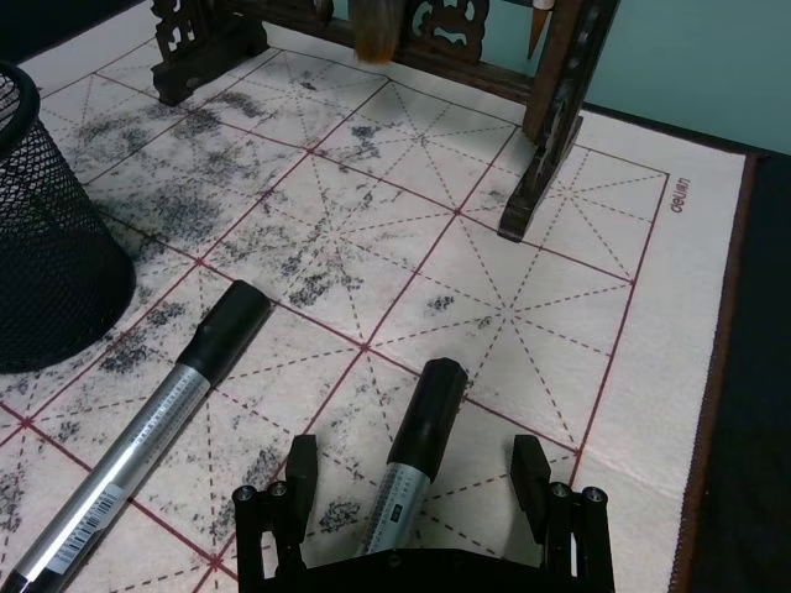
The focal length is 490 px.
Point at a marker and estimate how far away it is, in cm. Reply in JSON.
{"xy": [235, 320], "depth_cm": 21.0}
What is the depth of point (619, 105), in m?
0.348
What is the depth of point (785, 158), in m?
0.307
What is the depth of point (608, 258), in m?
0.255
